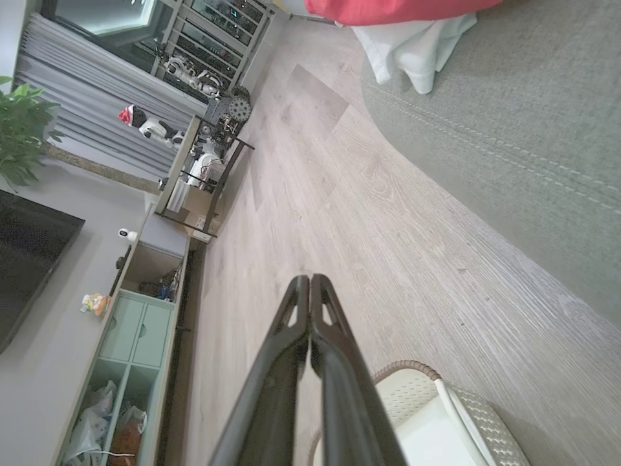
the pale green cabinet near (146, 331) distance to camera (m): 1.7
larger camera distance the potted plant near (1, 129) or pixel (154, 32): pixel (154, 32)
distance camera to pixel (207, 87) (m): 3.1
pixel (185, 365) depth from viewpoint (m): 1.9
